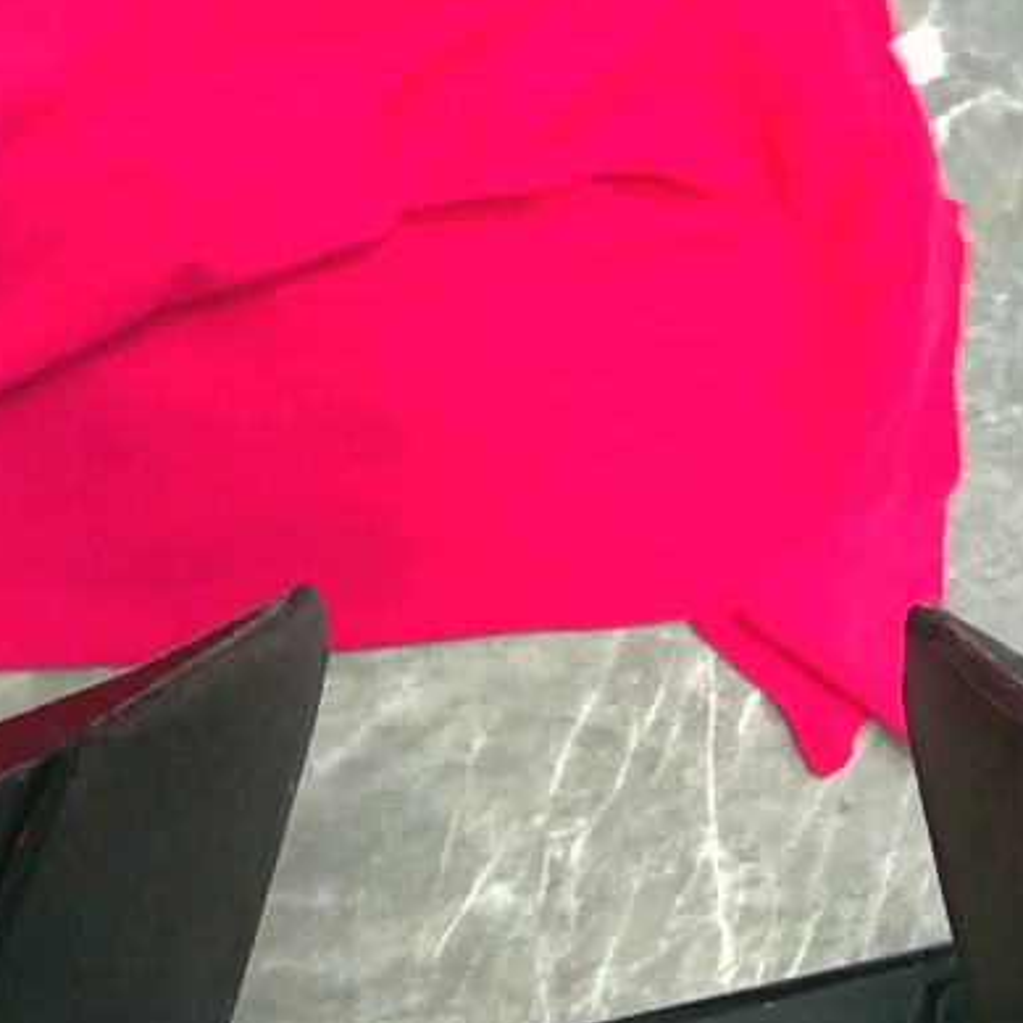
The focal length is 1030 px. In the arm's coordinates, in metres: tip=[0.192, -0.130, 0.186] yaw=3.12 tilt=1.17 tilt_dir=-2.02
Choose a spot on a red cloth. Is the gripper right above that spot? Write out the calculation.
Red cloth: at (453, 245)
Going straight down, the gripper lands at: (172, 613)
Offset right in the image ≈ 0.078 m
Offset up in the image ≈ 0.121 m
Image right, in the arm's axes = (cos(yaw), sin(yaw)) = (cos(3.12), sin(3.12)) = (-1.000, 0.022)
Image up, in the arm's axes = (-sin(yaw), cos(yaw)) = (-0.022, -1.000)
Move = offset right · image right + offset up · image up = 0.078 · (-1.000, 0.022) + 0.121 · (-0.022, -1.000) = (-0.081, -0.119) m
New position = tip + move = (0.192, -0.130) + (-0.081, -0.119) = (0.111, -0.249) m
Distance to move = √((-0.081)² + (-0.119)²) = 0.144 m
Lined up (within 0.02 m)? 0.144 ≥ 0.02, so no
